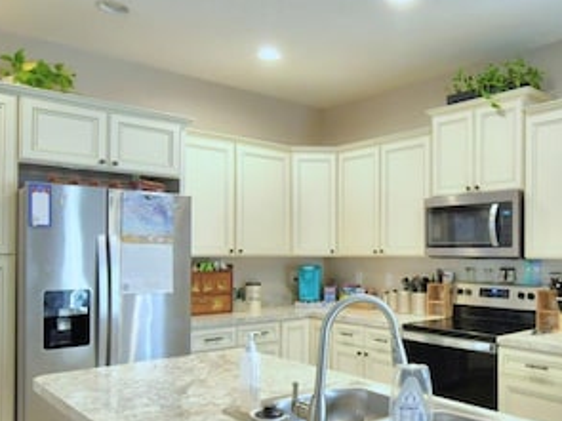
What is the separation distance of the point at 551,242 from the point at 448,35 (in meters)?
1.44

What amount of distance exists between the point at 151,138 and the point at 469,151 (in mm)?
2091

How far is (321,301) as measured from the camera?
485 centimetres

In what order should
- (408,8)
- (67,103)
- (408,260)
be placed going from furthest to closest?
1. (408,260)
2. (67,103)
3. (408,8)

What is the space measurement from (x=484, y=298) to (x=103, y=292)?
240cm

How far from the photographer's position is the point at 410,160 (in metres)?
4.06

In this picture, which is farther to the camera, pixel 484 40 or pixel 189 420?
pixel 484 40

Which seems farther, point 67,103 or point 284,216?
point 284,216

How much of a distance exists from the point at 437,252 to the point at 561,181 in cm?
103

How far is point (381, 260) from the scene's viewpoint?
4.64m

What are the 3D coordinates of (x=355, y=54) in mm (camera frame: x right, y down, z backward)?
(536, -1070, -3873)

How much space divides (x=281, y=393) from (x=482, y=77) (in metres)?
2.51

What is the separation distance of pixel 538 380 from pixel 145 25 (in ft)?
10.1

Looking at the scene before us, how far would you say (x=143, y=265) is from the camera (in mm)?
3552

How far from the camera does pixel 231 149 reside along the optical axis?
14.7 ft

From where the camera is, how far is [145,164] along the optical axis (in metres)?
3.88

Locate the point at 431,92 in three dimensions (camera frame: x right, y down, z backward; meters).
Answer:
(1.20, -0.93, -4.30)

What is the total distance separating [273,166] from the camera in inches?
184

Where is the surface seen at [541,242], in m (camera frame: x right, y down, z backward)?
(1.56, 0.19, -3.06)

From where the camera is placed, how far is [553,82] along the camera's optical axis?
3361 millimetres

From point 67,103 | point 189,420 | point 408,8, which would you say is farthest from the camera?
point 67,103

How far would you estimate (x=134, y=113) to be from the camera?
3867 mm

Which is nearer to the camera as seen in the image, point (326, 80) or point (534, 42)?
point (534, 42)
